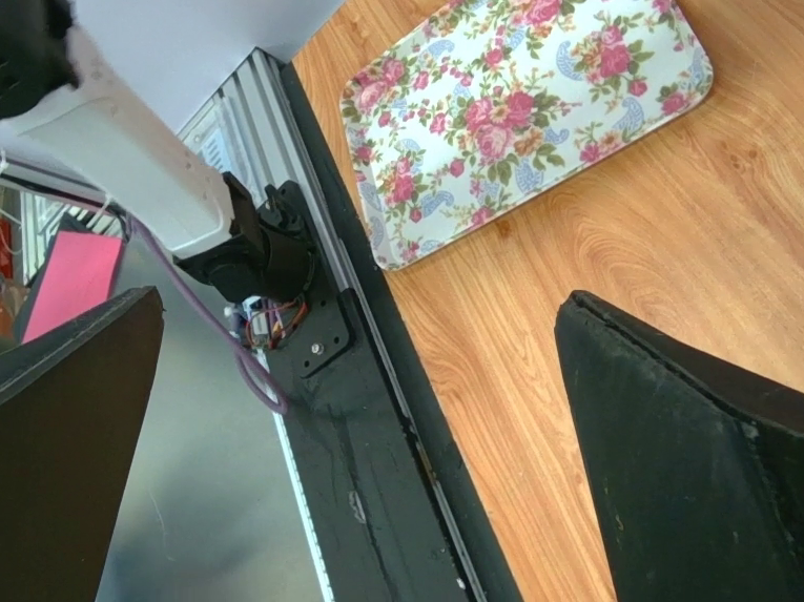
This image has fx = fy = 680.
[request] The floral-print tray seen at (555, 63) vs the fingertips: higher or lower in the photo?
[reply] Higher.
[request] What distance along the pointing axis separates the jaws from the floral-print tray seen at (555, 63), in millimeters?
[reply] Approx. 353 millimeters.
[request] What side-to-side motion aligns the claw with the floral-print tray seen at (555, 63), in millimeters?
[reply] 156 millimeters right.
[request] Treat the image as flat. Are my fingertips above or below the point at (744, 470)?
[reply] Above.
